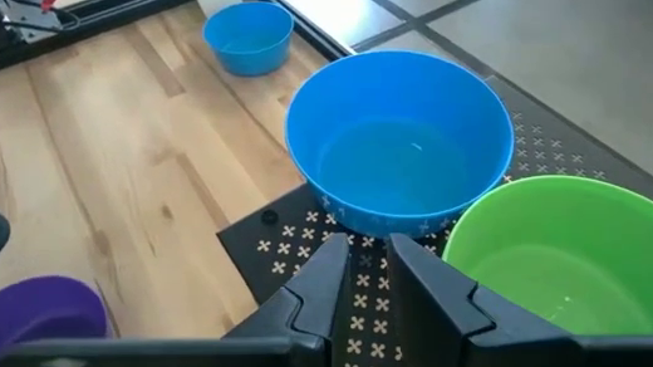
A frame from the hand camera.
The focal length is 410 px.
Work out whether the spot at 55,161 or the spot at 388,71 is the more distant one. Farther: the spot at 55,161
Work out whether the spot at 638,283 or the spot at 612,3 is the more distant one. Farther: the spot at 612,3
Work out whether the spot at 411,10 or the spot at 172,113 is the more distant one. Farther: the spot at 411,10
